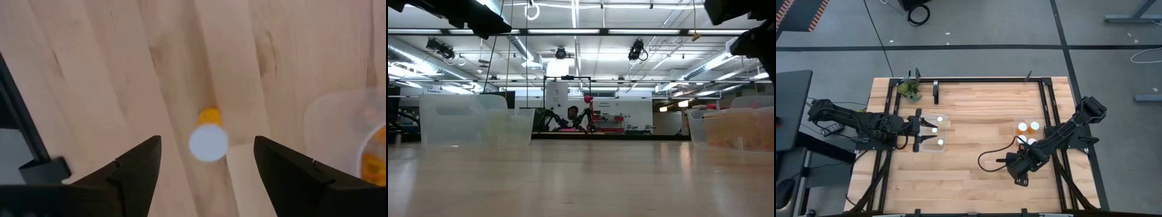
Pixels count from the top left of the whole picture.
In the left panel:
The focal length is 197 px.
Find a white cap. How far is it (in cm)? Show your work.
Location: (209, 142)
Edge pixels: (188, 142), (228, 142)
Size in the image = 228 − 188 = 40 px
True size ≈ 2.6 cm
Depth = focal length × true size ÷ size in the image = 197 × 2.6 ÷ 40 = 12.8 cm
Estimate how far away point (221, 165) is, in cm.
19.7
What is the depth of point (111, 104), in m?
0.193
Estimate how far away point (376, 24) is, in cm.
15.4
